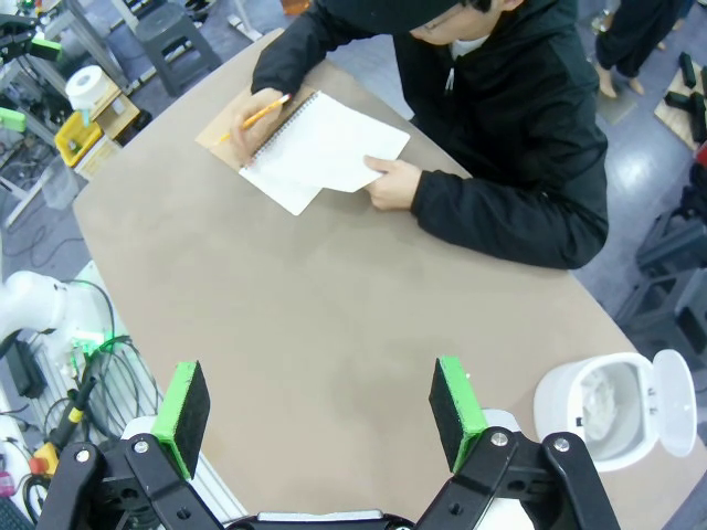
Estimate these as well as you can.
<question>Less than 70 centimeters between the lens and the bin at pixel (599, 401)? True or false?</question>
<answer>True.</answer>
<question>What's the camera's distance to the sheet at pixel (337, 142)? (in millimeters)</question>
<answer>647 millimeters.</answer>
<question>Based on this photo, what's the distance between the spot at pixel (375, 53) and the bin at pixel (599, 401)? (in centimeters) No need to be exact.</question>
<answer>183 centimeters.</answer>
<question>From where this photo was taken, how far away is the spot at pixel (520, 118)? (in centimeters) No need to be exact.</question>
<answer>52 centimeters.</answer>
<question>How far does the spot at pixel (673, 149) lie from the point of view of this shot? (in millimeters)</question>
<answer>1496 millimeters.</answer>
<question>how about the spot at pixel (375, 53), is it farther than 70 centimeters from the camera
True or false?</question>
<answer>True.</answer>
